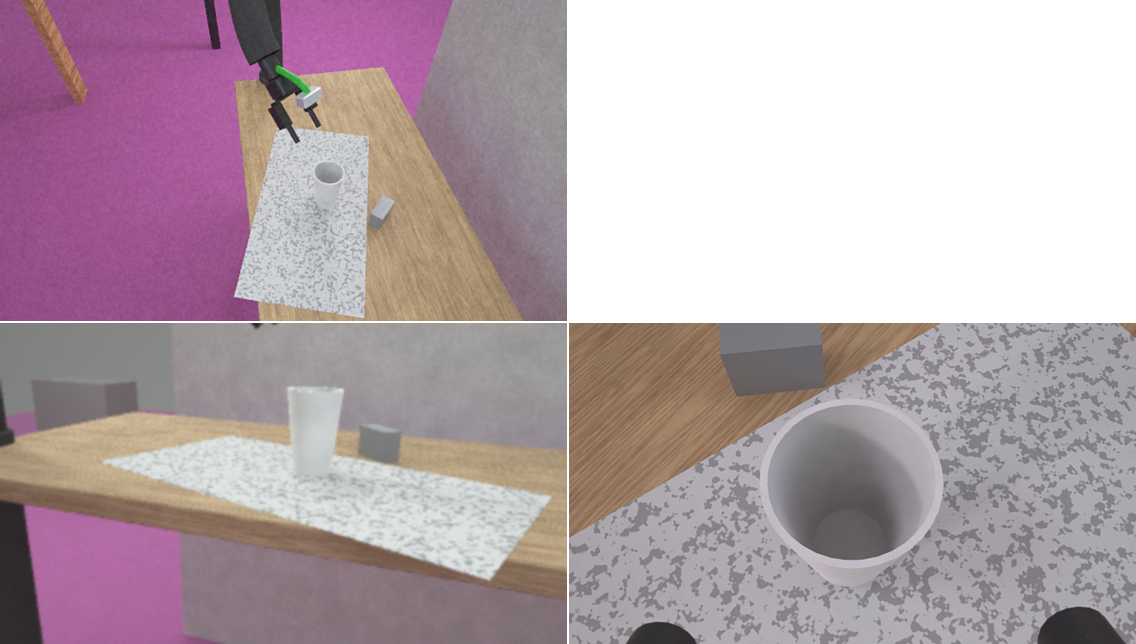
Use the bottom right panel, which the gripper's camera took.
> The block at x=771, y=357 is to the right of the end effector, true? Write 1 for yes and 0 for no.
0
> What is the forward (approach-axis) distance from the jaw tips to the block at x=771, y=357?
22.9 cm
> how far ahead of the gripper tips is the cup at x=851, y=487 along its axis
17.2 cm
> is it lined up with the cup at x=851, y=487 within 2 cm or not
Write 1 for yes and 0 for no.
0
